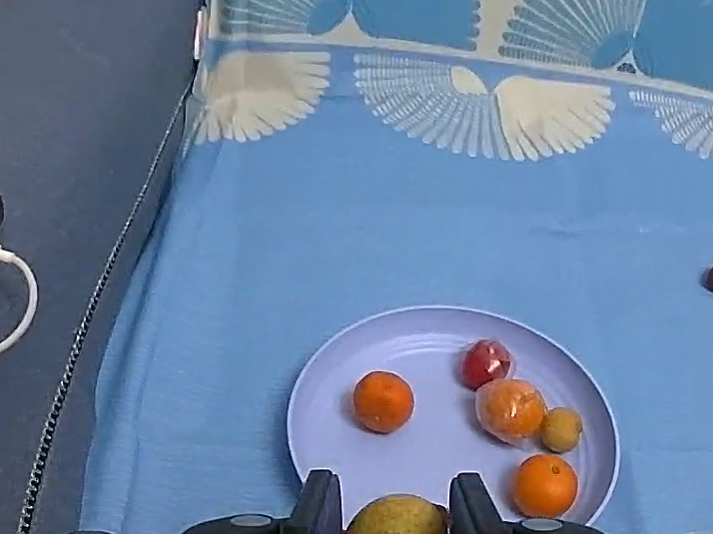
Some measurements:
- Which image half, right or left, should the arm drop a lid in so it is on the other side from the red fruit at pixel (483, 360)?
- left
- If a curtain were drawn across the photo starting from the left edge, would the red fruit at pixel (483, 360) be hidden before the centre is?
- no
